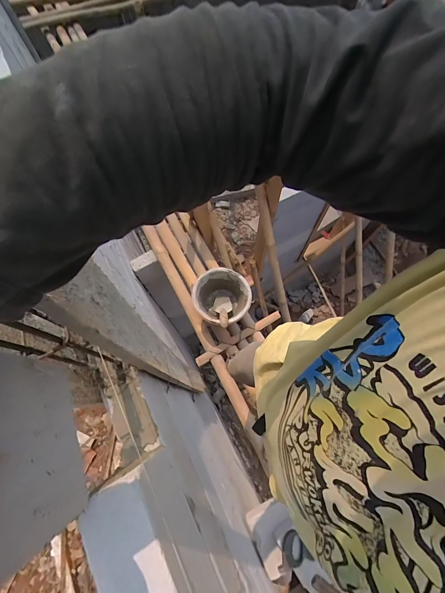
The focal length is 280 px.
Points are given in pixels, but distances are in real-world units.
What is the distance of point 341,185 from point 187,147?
9.4 cm

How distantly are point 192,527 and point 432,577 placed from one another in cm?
39.0

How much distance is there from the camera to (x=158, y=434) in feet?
1.729

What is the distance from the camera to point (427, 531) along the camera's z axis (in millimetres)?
163

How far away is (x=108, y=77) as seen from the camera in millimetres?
114

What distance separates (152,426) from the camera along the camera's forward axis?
526 millimetres

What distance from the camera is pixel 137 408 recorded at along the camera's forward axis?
537 mm

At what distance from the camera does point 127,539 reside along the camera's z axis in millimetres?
304

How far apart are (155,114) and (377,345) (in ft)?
0.670

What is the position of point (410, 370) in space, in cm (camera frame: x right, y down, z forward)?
(11.8, 4.6, 17.8)

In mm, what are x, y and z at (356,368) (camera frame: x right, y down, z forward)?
(108, 58, 228)

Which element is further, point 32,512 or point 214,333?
point 214,333

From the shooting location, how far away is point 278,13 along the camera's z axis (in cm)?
15.4

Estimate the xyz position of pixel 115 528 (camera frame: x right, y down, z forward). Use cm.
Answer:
(-11.5, 25.0, 30.5)

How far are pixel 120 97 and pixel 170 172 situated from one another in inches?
1.38

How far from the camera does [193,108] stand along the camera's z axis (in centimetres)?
13.1

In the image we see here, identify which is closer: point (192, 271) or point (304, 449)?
point (304, 449)

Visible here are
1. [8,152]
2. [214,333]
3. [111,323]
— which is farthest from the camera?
[214,333]

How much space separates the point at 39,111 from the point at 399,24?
0.165 metres

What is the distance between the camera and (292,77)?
144 millimetres

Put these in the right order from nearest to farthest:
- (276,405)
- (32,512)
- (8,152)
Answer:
1. (8,152)
2. (32,512)
3. (276,405)

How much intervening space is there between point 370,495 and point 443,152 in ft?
0.744

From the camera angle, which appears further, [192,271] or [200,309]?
[192,271]
